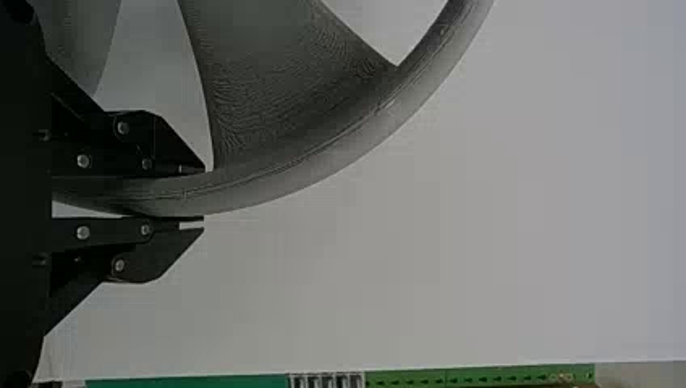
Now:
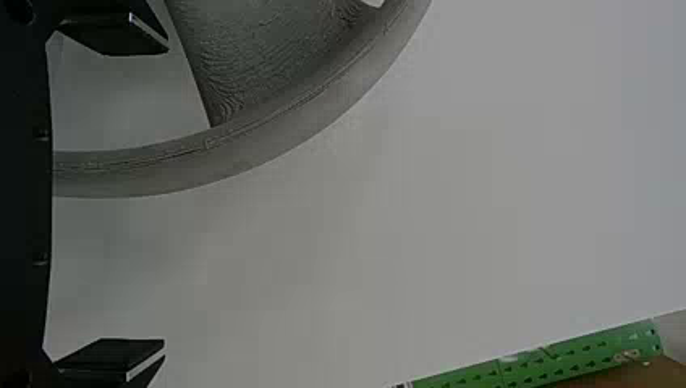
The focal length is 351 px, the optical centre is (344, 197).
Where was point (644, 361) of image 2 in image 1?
[575, 385]
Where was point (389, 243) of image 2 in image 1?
[356, 262]
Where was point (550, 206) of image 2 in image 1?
[492, 261]
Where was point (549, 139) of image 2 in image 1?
[505, 209]
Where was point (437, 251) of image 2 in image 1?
[393, 277]
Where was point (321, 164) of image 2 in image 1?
[315, 186]
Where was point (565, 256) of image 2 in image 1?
[493, 303]
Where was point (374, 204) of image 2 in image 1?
[352, 229]
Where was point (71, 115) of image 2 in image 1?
[115, 97]
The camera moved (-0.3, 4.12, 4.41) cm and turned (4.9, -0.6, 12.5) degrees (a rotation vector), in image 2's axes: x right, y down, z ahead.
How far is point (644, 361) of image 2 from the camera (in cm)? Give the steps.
Same point in image 1: (575, 385)
Lens distortion: small
Without the rotation = (575, 385) rotated by (-4.9, 0.6, -12.5) degrees = (631, 368)
Shift in x = 631 - 644 = -13 px
Pixels from centre = 631 - 344 = 287 px
Depth = (focal length * move right - pixels from centre * move ahead) / shift = (351 * (-0.3) - 287 * 4.41) / (-13) = (-105.3 - 1265.67) / (-13) = -1370.97 / (-13) = 105.5 cm
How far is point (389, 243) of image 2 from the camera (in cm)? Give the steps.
Same point in image 1: (356, 262)
Lens distortion: small
Without the rotation = (356, 262) rotated by (-4.9, 0.6, -12.5) degrees = (377, 289)
Shift in y = 289 - 243 = 46 px
Pixels from centre = 289 - 197 = 92 px
Depth = (focal length * move down - pixels from centre * move ahead) / shift = (351 * 4.12 - 92 * 4.41) / 46 = (1446.12 - 405.72) / 46 = 1040.4 / 46 = 22.6 cm
